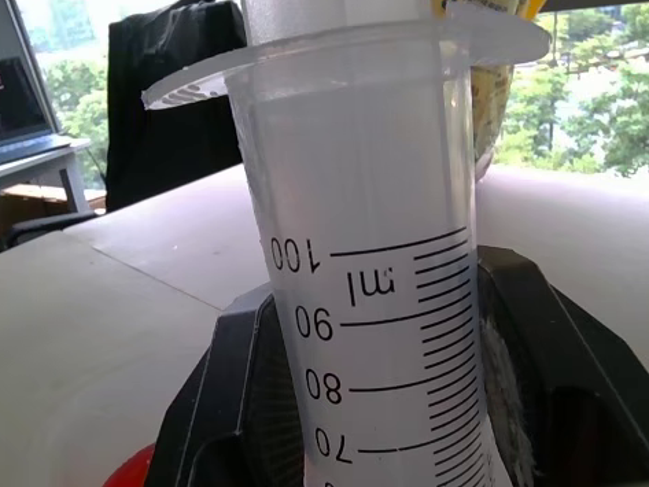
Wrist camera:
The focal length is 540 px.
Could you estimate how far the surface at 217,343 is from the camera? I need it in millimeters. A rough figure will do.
around 78 mm
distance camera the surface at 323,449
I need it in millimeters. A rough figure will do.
around 87 mm
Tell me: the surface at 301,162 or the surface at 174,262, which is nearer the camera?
the surface at 301,162
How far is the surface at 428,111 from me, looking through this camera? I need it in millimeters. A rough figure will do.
around 74 mm
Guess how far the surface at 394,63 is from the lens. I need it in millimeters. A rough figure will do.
around 71 mm
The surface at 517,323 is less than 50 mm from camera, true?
no
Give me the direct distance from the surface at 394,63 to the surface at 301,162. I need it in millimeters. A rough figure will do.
around 18 mm
